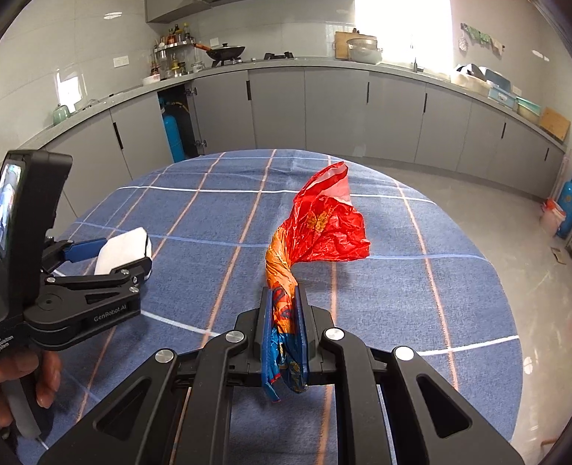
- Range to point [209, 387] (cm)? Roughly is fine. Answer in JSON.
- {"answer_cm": 5}
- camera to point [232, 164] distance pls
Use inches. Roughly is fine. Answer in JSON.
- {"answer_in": 13}
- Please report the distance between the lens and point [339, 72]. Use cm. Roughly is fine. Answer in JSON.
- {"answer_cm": 120}
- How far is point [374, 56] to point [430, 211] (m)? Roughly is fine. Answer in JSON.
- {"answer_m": 1.52}
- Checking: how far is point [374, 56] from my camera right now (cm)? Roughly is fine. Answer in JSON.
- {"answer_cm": 111}
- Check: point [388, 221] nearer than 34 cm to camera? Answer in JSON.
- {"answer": true}
